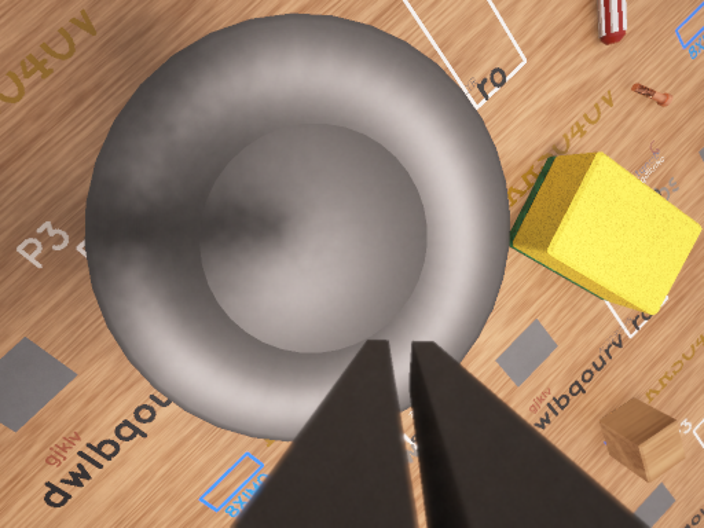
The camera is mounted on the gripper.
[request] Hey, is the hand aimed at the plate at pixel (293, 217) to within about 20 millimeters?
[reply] No.
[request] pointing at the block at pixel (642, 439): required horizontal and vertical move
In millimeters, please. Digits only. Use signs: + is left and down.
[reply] (-180, +144)
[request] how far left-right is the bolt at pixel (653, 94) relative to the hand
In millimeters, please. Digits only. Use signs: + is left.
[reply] -172
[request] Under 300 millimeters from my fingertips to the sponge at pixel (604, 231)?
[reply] Yes.
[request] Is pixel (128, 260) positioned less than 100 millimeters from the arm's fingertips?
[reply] No.
